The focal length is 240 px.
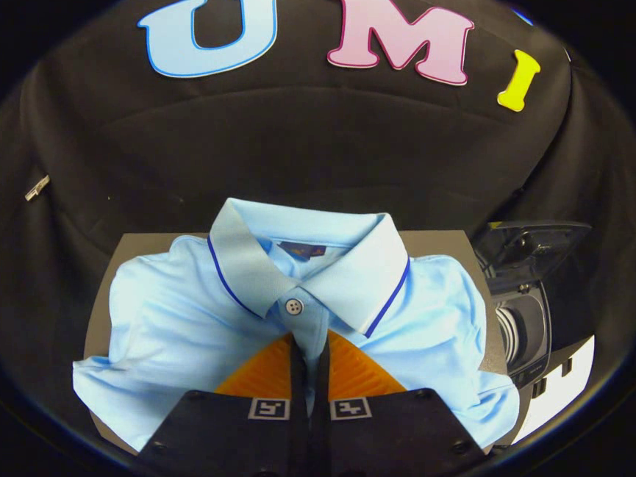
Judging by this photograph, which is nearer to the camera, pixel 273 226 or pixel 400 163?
pixel 273 226

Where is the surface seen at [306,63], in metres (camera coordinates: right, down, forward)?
(-0.021, -0.431, 0.384)

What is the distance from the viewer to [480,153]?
0.62 meters

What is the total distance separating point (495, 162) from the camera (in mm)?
652

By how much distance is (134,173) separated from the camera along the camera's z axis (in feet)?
1.78

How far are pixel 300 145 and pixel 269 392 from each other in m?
0.61

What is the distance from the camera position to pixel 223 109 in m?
0.45

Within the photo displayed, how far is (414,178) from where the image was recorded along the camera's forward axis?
706 millimetres

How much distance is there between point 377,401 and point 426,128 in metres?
0.70

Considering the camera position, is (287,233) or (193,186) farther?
(193,186)

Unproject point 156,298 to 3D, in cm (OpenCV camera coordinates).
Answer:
(-12.6, 5.4, 15.3)

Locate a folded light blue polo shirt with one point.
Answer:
(183, 319)

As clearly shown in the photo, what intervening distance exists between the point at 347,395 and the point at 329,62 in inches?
23.44

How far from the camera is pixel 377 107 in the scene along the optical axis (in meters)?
0.50

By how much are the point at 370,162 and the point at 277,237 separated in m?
0.54

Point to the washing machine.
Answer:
[529, 319]

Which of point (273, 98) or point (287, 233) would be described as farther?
point (273, 98)

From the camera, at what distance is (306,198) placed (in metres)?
0.73

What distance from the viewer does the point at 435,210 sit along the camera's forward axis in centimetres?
85.5
